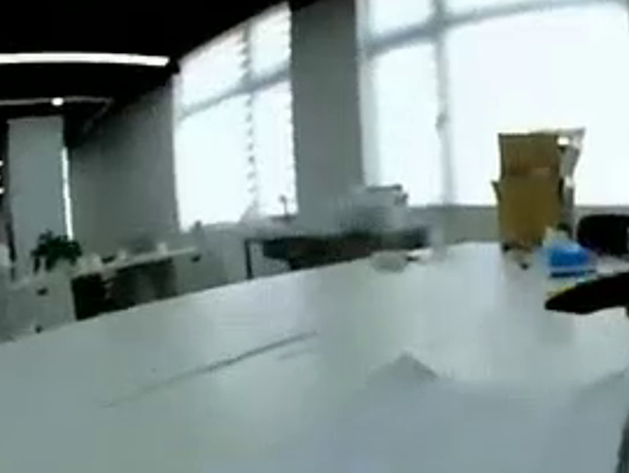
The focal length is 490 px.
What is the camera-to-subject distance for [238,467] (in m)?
0.304

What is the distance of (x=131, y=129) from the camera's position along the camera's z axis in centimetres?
552.0

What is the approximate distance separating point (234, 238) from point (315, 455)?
3.731m

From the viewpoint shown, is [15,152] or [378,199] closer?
[378,199]

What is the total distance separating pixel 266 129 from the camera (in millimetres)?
3897

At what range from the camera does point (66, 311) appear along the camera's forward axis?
2.848 metres

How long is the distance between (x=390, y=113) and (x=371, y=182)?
18.75 inches

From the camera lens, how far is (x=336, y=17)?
329.6 centimetres

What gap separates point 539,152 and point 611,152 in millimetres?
900

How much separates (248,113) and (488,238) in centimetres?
233.5

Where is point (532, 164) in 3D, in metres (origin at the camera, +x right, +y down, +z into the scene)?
(0.754, -0.284, 1.614)

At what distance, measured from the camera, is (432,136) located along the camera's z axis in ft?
9.461

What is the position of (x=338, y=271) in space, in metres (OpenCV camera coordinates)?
(0.069, 0.098, 1.376)

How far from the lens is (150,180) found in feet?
17.222

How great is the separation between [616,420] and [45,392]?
0.597 m

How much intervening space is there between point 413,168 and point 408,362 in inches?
103.55

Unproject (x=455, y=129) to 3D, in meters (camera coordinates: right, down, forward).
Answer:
(0.800, -0.655, 2.773)

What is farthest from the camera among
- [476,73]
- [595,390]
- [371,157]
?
[371,157]

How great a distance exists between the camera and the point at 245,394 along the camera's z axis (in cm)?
44.7

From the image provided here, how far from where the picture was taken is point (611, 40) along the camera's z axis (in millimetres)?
2090

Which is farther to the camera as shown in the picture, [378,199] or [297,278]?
[378,199]

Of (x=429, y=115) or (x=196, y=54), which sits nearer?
(x=429, y=115)

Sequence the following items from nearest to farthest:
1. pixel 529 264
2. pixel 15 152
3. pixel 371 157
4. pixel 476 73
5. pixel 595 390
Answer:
pixel 595 390 < pixel 529 264 < pixel 476 73 < pixel 371 157 < pixel 15 152
